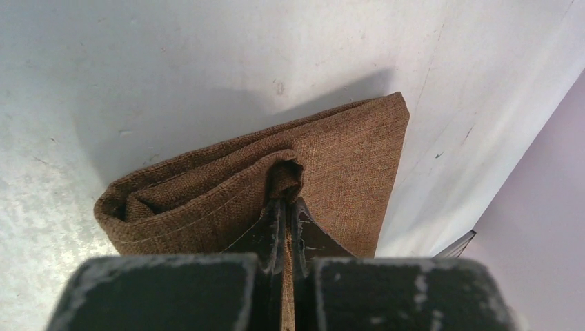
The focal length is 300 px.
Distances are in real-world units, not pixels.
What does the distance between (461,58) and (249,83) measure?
16.0 cm

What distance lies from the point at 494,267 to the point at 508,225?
0.108 meters

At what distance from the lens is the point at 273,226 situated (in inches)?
3.93

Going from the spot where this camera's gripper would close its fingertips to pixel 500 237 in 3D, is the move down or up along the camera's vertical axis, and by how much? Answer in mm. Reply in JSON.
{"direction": "down", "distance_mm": 132}

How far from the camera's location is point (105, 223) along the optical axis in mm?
96

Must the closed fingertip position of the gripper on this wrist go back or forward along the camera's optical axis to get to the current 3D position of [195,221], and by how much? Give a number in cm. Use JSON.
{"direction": "back", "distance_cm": 4.0}

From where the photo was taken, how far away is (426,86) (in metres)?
0.189

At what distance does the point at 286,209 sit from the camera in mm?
125

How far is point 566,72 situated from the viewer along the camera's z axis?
38.1cm

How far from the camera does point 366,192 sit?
18.0cm

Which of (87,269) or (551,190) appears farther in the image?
(551,190)

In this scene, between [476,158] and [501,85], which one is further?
[476,158]

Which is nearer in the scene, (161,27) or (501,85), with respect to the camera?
(161,27)

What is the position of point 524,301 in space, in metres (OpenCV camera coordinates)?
(0.476, 0.277, 0.606)

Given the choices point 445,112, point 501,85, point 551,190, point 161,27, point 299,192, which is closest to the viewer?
point 161,27

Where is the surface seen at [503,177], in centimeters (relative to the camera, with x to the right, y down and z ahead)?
(36.6, 1.9, 51.3)

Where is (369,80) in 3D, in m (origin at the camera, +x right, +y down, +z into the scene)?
(0.038, -0.044, 0.151)

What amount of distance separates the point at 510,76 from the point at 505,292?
569mm

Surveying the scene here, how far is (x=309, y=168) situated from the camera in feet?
0.472

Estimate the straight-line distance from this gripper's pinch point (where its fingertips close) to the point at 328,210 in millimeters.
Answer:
31

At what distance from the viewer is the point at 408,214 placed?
1.008ft

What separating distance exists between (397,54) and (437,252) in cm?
46.7

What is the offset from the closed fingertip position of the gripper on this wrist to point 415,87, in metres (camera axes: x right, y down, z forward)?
(0.076, -0.066, 0.032)

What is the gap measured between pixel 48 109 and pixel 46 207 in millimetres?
33

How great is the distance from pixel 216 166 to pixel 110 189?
36 millimetres

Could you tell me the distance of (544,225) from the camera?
0.554 m

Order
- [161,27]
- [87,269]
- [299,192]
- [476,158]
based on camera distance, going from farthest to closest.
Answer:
[476,158] > [299,192] > [161,27] > [87,269]
